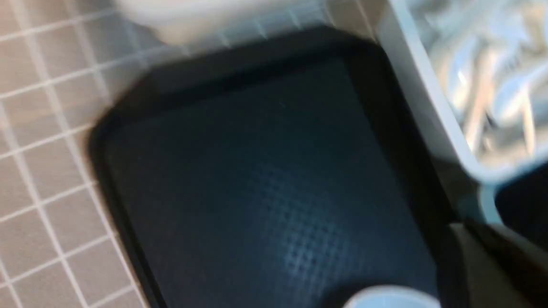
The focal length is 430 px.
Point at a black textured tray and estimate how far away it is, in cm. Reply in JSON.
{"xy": [266, 175], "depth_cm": 42.4}
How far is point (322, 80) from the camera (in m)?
0.457
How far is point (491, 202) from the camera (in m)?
0.402
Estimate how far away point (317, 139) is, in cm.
44.6
